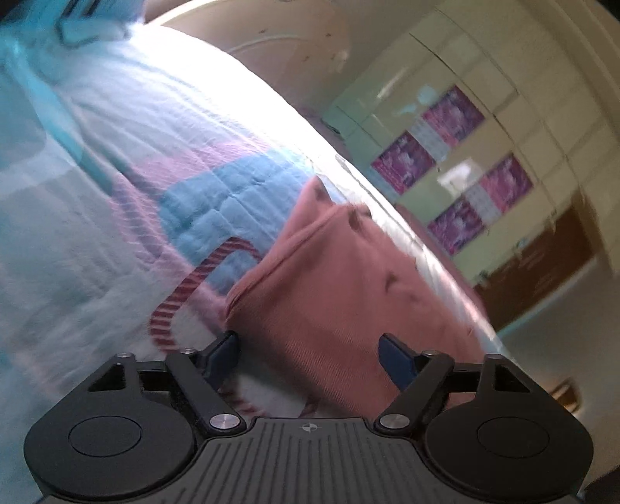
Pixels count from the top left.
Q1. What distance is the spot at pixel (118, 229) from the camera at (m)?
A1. 0.14 m.

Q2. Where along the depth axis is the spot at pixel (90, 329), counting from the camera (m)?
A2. 0.10 m.

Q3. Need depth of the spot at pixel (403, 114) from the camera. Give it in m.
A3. 2.19 m.

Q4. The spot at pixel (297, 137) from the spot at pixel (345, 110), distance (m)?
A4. 2.24 m.

